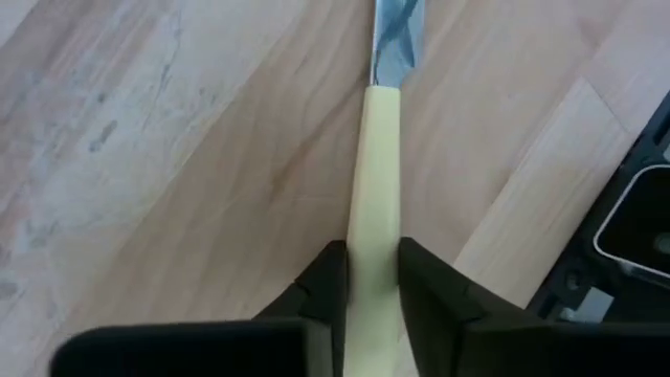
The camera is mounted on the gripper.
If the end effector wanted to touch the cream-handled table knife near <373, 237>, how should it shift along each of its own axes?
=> Right 0.001 m, up 0.008 m, back 0.005 m
